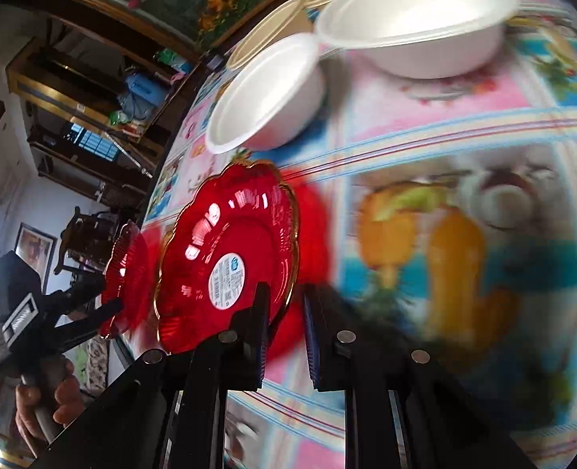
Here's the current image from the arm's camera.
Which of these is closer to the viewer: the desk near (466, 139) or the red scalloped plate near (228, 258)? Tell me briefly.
Looks like the desk.
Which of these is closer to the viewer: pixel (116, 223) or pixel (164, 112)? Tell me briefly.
Looks like pixel (116, 223).
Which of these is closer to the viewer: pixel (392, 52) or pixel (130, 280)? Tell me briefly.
Looks like pixel (392, 52).
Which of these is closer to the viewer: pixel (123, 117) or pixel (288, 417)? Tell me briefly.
Looks like pixel (288, 417).
